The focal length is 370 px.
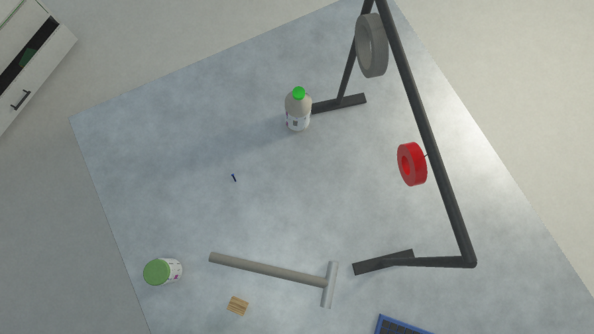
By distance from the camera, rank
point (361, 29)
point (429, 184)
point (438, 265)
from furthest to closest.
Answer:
point (429, 184) → point (361, 29) → point (438, 265)

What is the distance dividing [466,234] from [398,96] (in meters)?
0.65

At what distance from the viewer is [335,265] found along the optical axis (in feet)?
2.97

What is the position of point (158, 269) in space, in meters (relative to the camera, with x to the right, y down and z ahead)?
(-0.311, 0.230, 0.819)

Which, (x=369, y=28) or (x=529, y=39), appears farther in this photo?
(x=529, y=39)

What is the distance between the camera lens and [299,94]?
2.787ft

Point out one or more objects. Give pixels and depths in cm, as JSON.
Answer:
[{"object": "jar", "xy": [162, 272], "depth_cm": 81.8}, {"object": "hammer", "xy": [285, 274], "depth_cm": 89.8}]

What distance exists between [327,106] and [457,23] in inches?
51.42

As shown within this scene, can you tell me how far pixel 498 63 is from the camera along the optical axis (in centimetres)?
186.4

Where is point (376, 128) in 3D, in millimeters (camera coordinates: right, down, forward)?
(223, -109, 1027)

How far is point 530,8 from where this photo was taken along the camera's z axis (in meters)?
1.95

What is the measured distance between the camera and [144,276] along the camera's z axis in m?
0.81

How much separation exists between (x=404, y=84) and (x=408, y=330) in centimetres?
62.6

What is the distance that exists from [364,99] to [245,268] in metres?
0.56

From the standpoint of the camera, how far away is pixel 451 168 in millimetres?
1001

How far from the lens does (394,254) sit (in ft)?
3.05

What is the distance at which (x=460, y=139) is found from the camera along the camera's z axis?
1.02 metres
